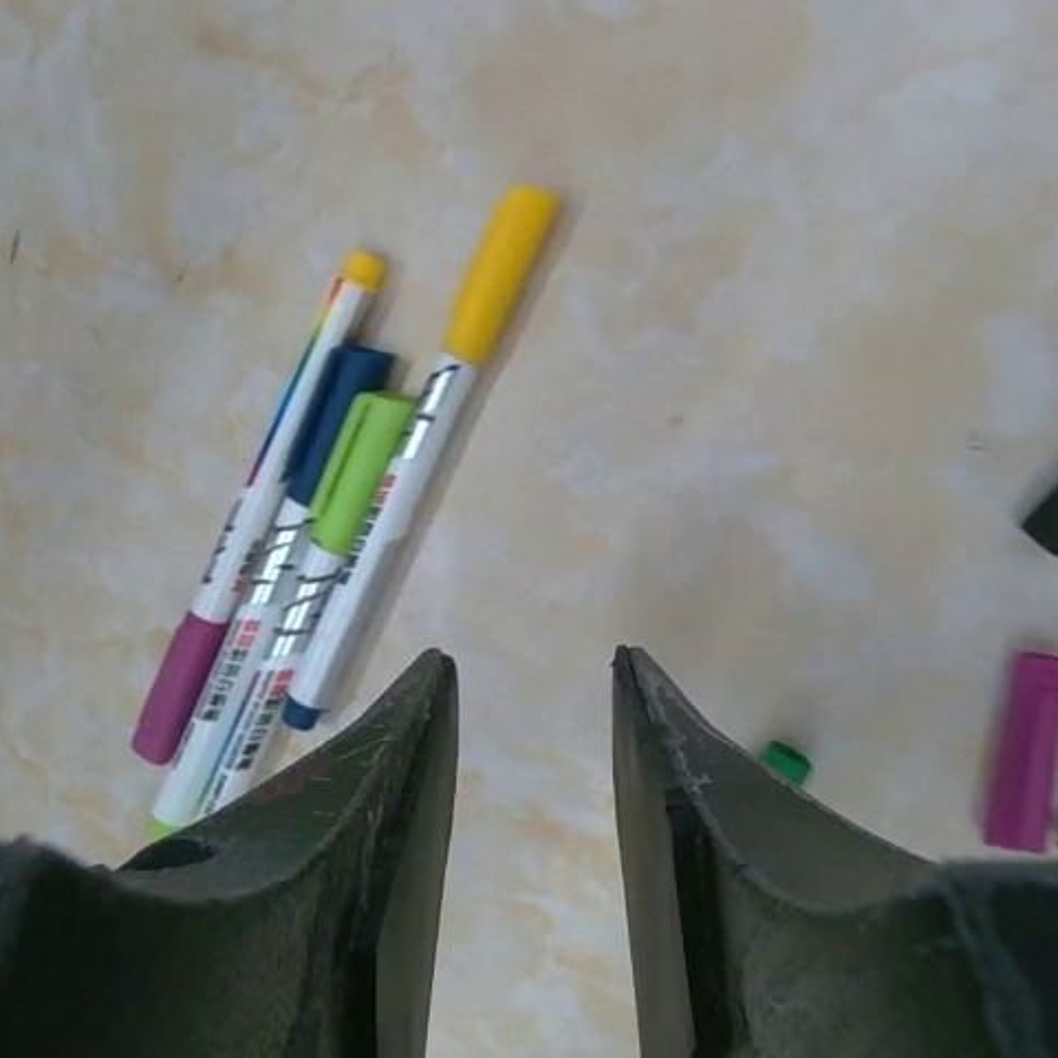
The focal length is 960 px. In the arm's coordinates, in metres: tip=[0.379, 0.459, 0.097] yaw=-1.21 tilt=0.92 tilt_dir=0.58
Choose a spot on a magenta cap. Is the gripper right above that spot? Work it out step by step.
Magenta cap: pixel (1028, 748)
Spot straight below the gripper: (628, 632)
Error right in the image ≈ 0.083 m
Error up in the image ≈ -0.021 m
Image right, in the arm's axes = (cos(yaw), sin(yaw)) = (cos(-1.21), sin(-1.21)) = (0.353, -0.936)
Image up, in the arm's axes = (-sin(yaw), cos(yaw)) = (0.936, 0.353)
Move = error right × image right + error up × image up = 0.083 × (0.353, -0.936) + (-0.021) × (0.936, 0.353) = (0.010, -0.085) m
New position = tip + move = (0.379, 0.459) + (0.010, -0.085) = (0.389, 0.374) m
Length of the move = √(0.010² + (-0.085)²) = 0.086 m
Lined up (within 0.02 m)? 0.086 ≥ 0.02, so no
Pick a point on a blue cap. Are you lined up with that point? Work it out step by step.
Blue cap: pixel (336, 393)
Spot straight below the gripper: (628, 632)
Error right in the image ≈ -0.069 m
Error up in the image ≈ 0.056 m
Image right, in the arm's axes = (cos(yaw), sin(yaw)) = (cos(-1.21), sin(-1.21)) = (0.353, -0.936)
Image up, in the arm's axes = (-sin(yaw), cos(yaw)) = (0.936, 0.353)
Move = error right × image right + error up × image up = -0.069 × (0.353, -0.936) + 0.056 × (0.936, 0.353) = (0.028, 0.084) m
New position = tip + move = (0.379, 0.459) + (0.028, 0.084) = (0.407, 0.543) m
Length of the move = √(0.028² + 0.084²) = 0.089 m
Lined up (within 0.02 m)? 0.089 ≥ 0.02, so no
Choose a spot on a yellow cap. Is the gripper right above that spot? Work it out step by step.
Yellow cap: pixel (499, 247)
Spot straight below the gripper: (628, 632)
Error right in the image ≈ -0.027 m
Error up in the image ≈ 0.087 m
Image right, in the arm's axes = (cos(yaw), sin(yaw)) = (cos(-1.21), sin(-1.21)) = (0.353, -0.936)
Image up, in the arm's axes = (-sin(yaw), cos(yaw)) = (0.936, 0.353)
Move = error right × image right + error up × image up = -0.027 × (0.353, -0.936) + 0.087 × (0.936, 0.353) = (0.072, 0.056) m
New position = tip + move = (0.379, 0.459) + (0.072, 0.056) = (0.451, 0.515) m
Length of the move = √(0.072² + 0.056²) = 0.091 m
Lined up (within 0.02 m)? 0.091 ≥ 0.02, so no
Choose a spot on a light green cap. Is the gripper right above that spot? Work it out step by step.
Light green cap: pixel (360, 452)
Spot straight below the gripper: (628, 632)
Error right in the image ≈ -0.061 m
Error up in the image ≈ 0.041 m
Image right, in the arm's axes = (cos(yaw), sin(yaw)) = (cos(-1.21), sin(-1.21)) = (0.353, -0.936)
Image up, in the arm's axes = (-sin(yaw), cos(yaw)) = (0.936, 0.353)
Move = error right × image right + error up × image up = -0.061 × (0.353, -0.936) + 0.041 × (0.936, 0.353) = (0.017, 0.072) m
New position = tip + move = (0.379, 0.459) + (0.017, 0.072) = (0.396, 0.531) m
Length of the move = √(0.017² + 0.072²) = 0.074 m
Lined up (within 0.02 m)? 0.074 ≥ 0.02, so no
